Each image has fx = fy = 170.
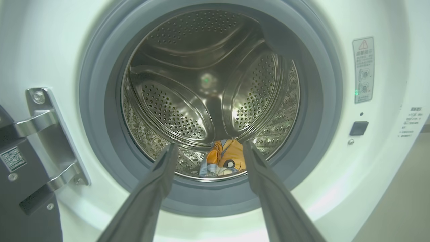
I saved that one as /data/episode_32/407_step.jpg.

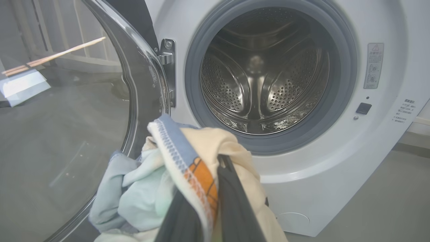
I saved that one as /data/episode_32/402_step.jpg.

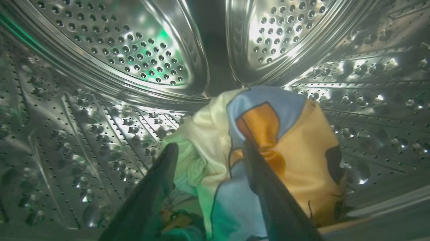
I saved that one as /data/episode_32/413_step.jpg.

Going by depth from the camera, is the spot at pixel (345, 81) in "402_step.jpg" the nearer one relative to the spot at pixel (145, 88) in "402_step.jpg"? no
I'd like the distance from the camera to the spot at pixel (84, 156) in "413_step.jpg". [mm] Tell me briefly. 191 millimetres or so.
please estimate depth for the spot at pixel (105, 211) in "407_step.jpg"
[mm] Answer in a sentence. I'd estimate 250 millimetres.
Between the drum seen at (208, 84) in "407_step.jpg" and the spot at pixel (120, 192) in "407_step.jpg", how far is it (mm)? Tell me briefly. About 358 millimetres apart.
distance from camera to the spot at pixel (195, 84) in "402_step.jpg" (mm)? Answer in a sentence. The camera is 352 millimetres from the spot at pixel (195, 84) in "402_step.jpg".
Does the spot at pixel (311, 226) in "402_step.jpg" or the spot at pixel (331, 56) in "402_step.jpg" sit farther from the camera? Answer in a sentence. The spot at pixel (311, 226) in "402_step.jpg" is more distant.
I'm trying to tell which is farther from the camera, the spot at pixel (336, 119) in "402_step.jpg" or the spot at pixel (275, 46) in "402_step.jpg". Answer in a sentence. That would be the spot at pixel (275, 46) in "402_step.jpg".
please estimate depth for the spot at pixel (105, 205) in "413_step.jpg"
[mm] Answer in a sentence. The depth is 171 millimetres.
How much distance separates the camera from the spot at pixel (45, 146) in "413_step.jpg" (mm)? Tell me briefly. About 172 millimetres.
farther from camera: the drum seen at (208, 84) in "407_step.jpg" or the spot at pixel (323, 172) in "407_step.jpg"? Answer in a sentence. The farther one is the drum seen at (208, 84) in "407_step.jpg".
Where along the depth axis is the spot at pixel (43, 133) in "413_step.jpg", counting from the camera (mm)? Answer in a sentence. The camera is 177 millimetres from the spot at pixel (43, 133) in "413_step.jpg".
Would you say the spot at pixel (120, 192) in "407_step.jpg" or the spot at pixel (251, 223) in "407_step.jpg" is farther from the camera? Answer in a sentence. The farther one is the spot at pixel (251, 223) in "407_step.jpg".
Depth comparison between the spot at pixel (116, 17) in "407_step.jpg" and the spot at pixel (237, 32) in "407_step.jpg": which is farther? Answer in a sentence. The farther one is the spot at pixel (237, 32) in "407_step.jpg".
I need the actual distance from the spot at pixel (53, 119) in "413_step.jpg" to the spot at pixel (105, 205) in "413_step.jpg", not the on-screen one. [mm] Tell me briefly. About 122 millimetres.
